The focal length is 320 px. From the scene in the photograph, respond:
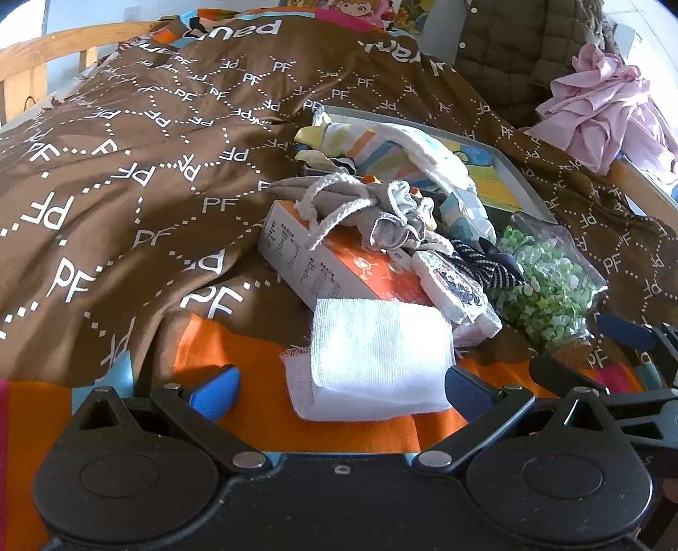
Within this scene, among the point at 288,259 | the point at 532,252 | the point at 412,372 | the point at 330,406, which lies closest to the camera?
the point at 330,406

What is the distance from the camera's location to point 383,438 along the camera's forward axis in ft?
0.490

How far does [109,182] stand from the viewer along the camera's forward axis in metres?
0.174

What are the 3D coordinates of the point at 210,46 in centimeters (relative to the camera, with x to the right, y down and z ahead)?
(-26.8, -49.6, 45.4)

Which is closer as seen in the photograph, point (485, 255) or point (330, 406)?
point (330, 406)

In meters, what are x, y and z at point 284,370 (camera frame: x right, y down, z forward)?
(-0.031, 0.041, 0.162)

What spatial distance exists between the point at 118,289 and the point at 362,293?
0.494 ft

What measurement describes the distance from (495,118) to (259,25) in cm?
54.5

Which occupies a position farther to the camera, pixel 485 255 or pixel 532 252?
pixel 532 252

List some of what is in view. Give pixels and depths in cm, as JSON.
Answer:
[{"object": "white gauze roll", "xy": [377, 360], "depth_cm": 15.5}, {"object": "dark striped sock", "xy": [487, 263], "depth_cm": 22.6}, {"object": "brown PF-print bedspread", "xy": [127, 170], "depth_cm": 19.2}, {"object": "orange-and-white box", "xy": [339, 263], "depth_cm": 18.9}, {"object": "cartoon-print pouch", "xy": [449, 284], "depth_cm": 19.8}, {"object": "grey drawstring pouch", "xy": [351, 199], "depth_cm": 16.3}]

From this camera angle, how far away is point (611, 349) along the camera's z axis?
0.847ft

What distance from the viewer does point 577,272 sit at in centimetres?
27.1

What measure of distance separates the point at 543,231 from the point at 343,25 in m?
0.663

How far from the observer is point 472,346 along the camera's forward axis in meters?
0.250

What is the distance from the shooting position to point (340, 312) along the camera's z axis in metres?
0.159

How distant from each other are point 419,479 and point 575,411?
0.060 m

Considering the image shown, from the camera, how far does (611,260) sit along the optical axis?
33.2 centimetres

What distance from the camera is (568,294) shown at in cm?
25.4
